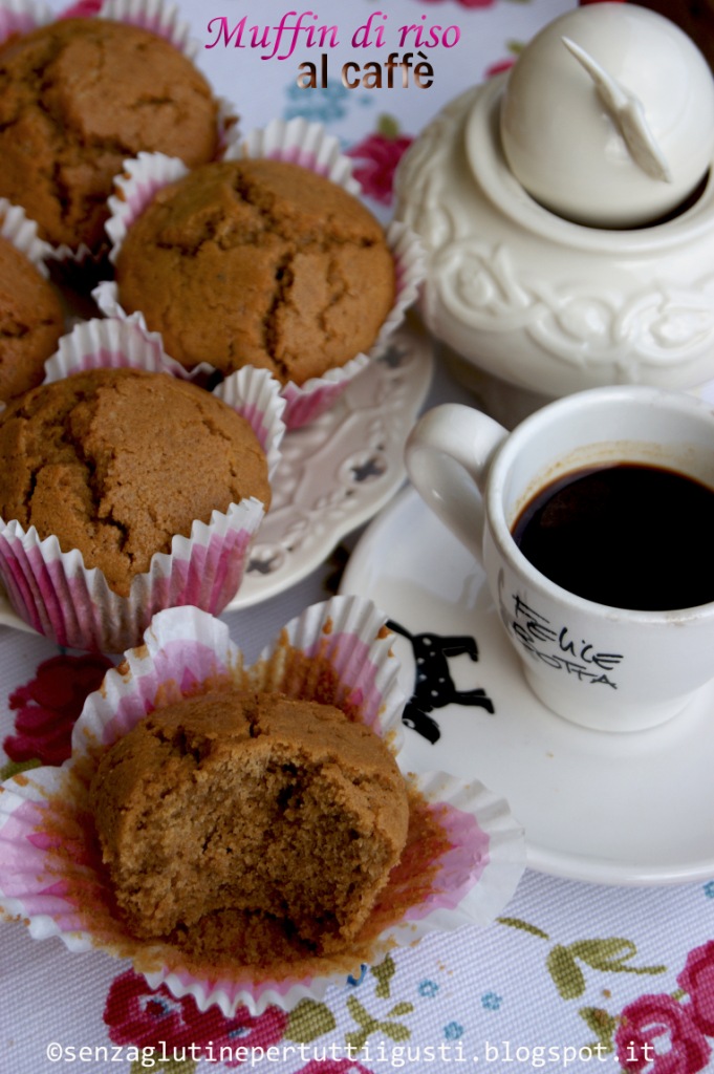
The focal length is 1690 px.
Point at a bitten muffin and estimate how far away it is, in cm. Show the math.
Location: (251, 817)
Edge pixels: (93, 809), (407, 823)
Span in the image = √((407 − 93)² + (823 − 809)²) = 314 px
True span ≈ 6.1 cm
Distance = focal length × true span / span in the image = 1690 × 6.1 / 314 = 32.8 cm
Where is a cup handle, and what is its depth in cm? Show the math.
Location: (454, 466)
Edge pixels: (447, 403), (477, 558)
Span in the image = √((477 − 447)² + (558 − 403)²) = 158 px
True span ≈ 3.4 cm
Distance = focal length × true span / span in the image = 1690 × 3.4 / 158 = 36.4 cm
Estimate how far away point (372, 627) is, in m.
0.355
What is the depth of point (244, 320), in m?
0.404
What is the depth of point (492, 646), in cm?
38.3
